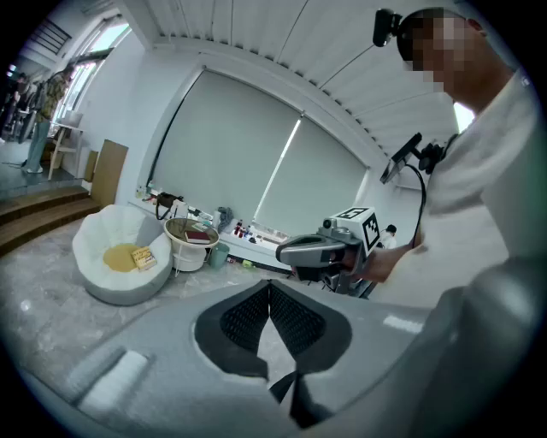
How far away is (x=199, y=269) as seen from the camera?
1.323 metres

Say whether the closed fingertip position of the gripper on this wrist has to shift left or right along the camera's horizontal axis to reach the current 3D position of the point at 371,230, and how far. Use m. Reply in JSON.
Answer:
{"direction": "right", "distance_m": 0.179}

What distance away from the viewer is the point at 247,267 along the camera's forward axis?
5.926 ft

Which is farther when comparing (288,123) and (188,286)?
(288,123)

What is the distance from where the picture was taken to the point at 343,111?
4.876 feet

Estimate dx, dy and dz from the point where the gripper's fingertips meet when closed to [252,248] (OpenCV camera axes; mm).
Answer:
(-304, 381, 1709)

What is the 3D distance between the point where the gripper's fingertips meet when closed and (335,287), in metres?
0.170

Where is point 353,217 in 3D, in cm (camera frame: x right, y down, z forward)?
(15.5, -0.1, 22.6)

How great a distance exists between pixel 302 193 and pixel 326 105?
139.0 centimetres

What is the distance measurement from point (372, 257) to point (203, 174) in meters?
1.944

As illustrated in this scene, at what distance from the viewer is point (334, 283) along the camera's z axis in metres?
0.212

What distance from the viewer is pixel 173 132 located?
54.52 inches

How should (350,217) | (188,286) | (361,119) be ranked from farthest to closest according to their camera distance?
(361,119)
(188,286)
(350,217)

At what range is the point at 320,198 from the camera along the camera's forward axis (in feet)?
6.607

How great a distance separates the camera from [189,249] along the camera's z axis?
1128 millimetres

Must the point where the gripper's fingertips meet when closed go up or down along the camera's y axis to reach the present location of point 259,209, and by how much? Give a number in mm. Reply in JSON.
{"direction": "up", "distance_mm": 190}

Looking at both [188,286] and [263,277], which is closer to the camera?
[188,286]

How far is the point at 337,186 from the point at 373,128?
1130 mm

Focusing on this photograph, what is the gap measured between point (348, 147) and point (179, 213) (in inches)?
107.89

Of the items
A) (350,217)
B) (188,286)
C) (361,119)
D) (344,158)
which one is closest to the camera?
(350,217)

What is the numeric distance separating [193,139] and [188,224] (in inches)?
47.05

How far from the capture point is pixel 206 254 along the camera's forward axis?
1477 mm

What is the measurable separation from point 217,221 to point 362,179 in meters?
2.613

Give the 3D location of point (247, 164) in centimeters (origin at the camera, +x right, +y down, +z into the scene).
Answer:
(-35.8, -75.1, 170.3)

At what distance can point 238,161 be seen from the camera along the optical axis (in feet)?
5.480

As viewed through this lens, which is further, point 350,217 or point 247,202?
point 247,202

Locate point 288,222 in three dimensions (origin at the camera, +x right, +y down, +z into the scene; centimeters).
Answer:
(24.1, 6.9, 200.6)
